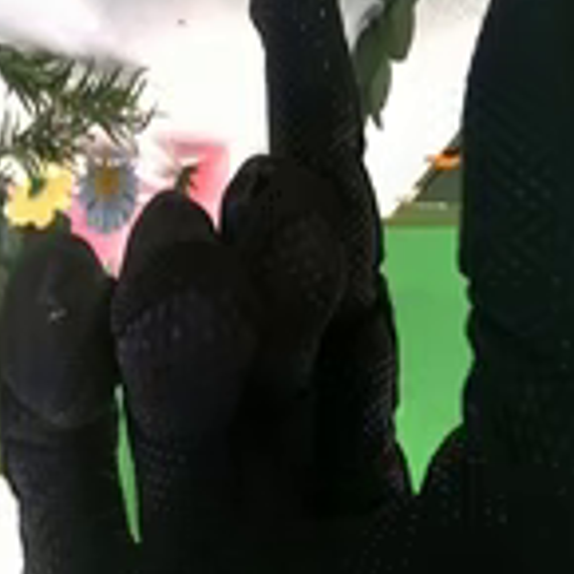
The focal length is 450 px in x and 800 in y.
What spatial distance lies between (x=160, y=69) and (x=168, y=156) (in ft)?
0.290

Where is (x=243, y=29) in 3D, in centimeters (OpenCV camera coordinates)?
(-1.5, -4.8, 14.7)

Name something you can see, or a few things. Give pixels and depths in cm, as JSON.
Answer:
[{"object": "blue flower", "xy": [108, 191], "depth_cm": 25.8}, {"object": "yellow flower", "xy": [37, 199], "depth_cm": 26.8}, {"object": "green sprig", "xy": [41, 77], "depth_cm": 14.9}]

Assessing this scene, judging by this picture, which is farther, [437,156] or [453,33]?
[437,156]

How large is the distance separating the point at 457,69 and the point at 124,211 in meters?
0.184

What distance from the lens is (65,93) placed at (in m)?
0.156

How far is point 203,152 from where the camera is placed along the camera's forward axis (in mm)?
244

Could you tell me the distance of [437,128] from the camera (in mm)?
228

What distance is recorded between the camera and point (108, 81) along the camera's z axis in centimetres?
16.2

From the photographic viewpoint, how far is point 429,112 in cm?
20.9

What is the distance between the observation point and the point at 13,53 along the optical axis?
0.476ft

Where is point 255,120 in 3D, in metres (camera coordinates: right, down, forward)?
(-0.016, -0.045, 0.213)

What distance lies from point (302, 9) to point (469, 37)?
7.5cm

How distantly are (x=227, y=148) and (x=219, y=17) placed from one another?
4.10 inches

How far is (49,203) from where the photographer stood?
26.8cm

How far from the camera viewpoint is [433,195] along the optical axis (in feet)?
1.185
